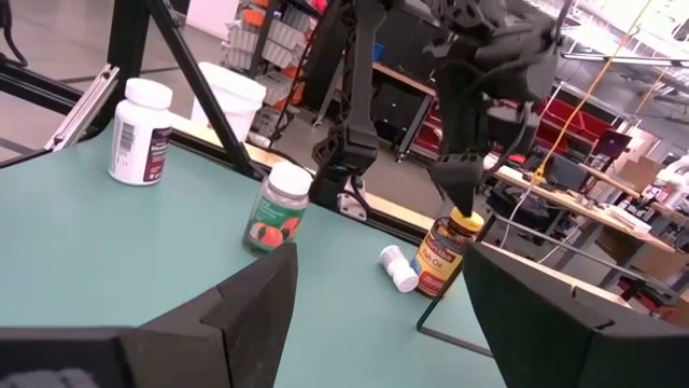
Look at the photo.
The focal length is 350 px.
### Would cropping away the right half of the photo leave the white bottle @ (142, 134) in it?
yes

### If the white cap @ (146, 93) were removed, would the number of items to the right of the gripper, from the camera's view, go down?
no

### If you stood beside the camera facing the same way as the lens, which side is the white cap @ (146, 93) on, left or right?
left

